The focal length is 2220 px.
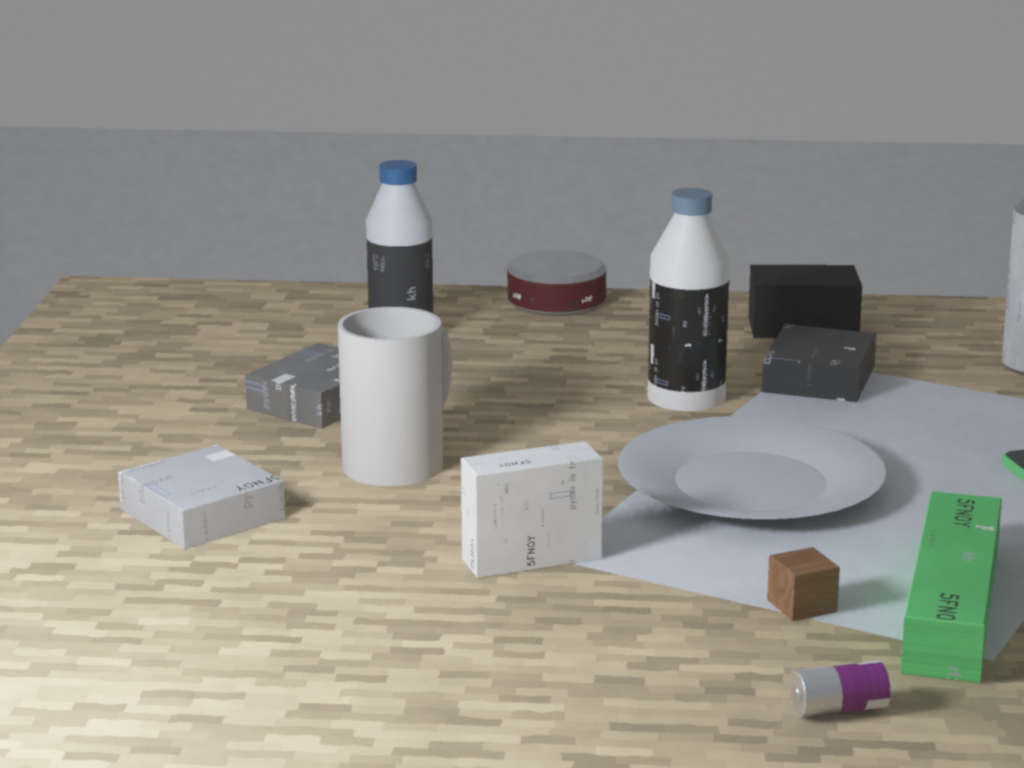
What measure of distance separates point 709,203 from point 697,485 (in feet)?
0.757

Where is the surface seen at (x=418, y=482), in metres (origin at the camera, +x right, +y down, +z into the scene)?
(-0.065, 0.068, 1.537)

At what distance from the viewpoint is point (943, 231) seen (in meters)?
5.261

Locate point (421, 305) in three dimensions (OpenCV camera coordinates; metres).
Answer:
(-0.073, -0.063, 1.786)

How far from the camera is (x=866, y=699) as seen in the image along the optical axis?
4.005ft

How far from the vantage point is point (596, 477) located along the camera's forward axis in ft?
4.583

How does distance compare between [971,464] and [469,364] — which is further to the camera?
[469,364]

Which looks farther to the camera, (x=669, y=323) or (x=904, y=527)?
(x=669, y=323)

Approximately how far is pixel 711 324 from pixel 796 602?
36.0 cm

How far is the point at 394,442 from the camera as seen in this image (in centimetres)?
152.0

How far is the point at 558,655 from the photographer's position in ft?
4.251

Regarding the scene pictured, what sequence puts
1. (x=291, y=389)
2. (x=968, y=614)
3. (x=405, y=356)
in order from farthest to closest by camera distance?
(x=291, y=389)
(x=405, y=356)
(x=968, y=614)

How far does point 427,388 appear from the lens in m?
1.519

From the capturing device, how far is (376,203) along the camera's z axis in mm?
1767

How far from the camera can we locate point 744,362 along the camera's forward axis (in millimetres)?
1765

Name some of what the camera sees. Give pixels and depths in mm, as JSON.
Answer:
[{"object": "bottle", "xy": [399, 241], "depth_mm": 1760}, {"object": "block", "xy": [803, 583], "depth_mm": 1329}]

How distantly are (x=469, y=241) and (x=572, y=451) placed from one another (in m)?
3.810

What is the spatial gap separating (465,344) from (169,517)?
42.7 centimetres
